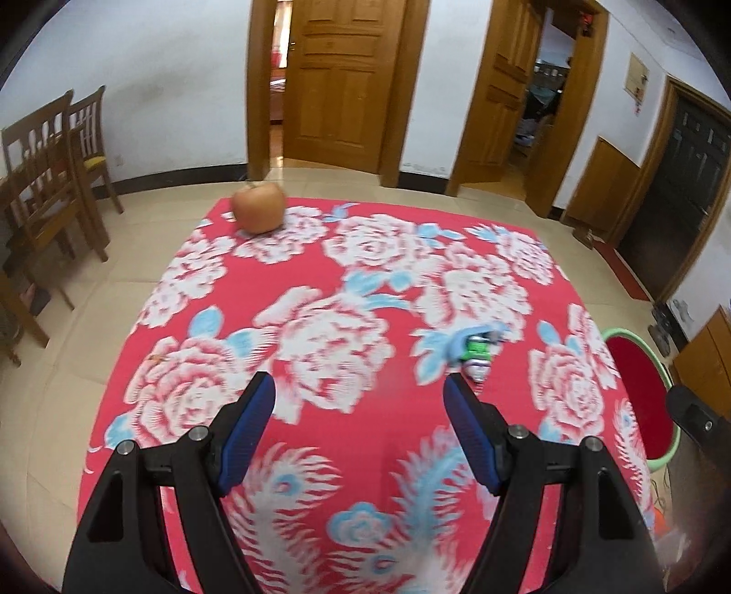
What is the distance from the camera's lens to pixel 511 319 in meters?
0.277

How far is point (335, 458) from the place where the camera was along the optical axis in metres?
0.167

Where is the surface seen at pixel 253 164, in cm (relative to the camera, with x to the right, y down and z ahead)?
(-70.8, -89.6, 156.9)

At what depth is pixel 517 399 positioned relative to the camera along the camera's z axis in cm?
21.0

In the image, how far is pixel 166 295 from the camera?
0.241 meters

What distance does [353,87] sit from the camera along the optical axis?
1468mm

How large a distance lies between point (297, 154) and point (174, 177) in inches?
37.65

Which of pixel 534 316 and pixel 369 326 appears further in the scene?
pixel 534 316

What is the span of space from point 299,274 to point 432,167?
5.595ft

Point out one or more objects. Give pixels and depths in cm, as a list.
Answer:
- apple (258, 207): 29.2 cm
- red floral tablecloth (357, 411): 19.3 cm

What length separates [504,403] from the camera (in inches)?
8.12

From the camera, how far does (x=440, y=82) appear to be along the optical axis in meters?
1.224

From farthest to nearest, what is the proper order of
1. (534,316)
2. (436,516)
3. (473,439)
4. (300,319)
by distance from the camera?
1. (534,316)
2. (300,319)
3. (436,516)
4. (473,439)

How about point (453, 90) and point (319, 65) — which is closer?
point (453, 90)

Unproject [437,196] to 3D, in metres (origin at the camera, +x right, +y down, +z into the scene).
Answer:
(0.508, -0.722, 1.773)

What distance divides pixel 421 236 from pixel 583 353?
0.260 metres

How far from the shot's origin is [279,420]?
180 mm

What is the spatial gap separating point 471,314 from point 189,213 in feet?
5.293
